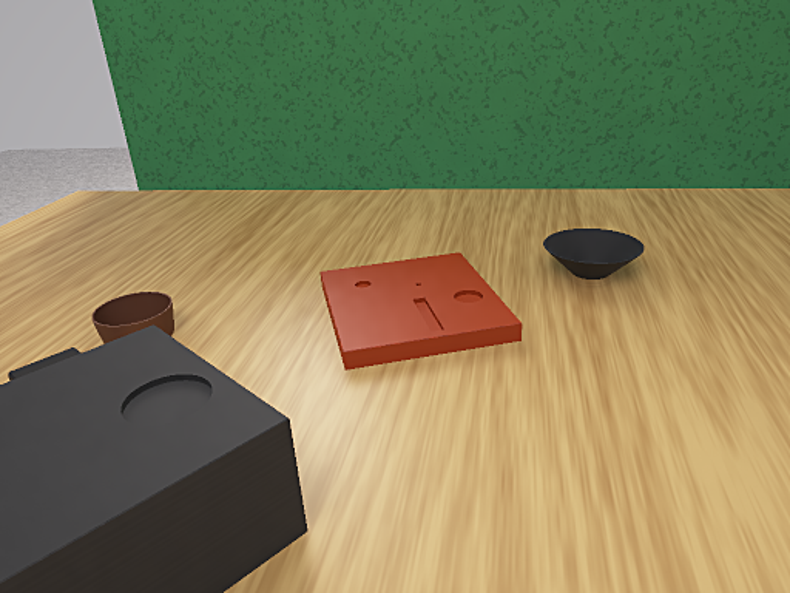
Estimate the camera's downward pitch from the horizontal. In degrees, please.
26°.
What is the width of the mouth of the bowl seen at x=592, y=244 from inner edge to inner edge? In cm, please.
8.2 centimetres.
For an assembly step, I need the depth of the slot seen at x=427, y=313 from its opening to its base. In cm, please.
0.4 centimetres.
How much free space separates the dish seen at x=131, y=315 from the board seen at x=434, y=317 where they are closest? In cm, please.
12.2 centimetres.
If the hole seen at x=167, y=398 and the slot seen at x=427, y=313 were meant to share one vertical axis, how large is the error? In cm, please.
21.8 centimetres.
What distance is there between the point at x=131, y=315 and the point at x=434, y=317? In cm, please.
25.2 centimetres.
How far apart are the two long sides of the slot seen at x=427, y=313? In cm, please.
1.0 centimetres.
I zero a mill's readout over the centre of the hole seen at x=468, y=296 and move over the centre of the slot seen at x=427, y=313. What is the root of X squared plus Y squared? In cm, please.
4.3 centimetres.
